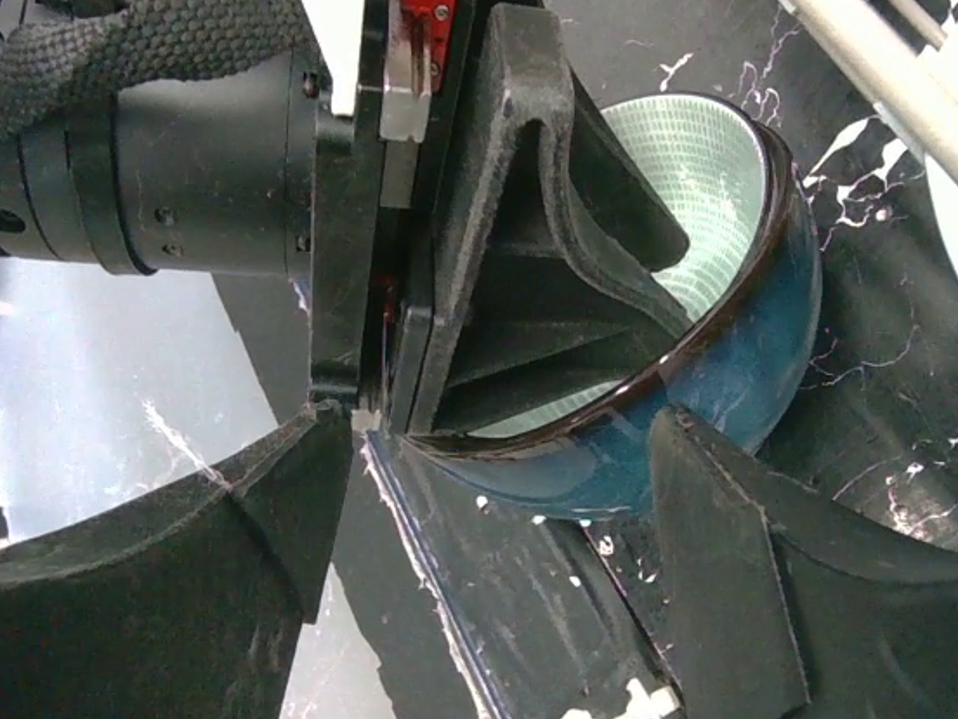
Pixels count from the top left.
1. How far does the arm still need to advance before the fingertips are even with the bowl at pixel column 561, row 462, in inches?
around 0.2in
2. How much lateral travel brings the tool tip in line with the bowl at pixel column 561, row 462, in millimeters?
right by 14mm
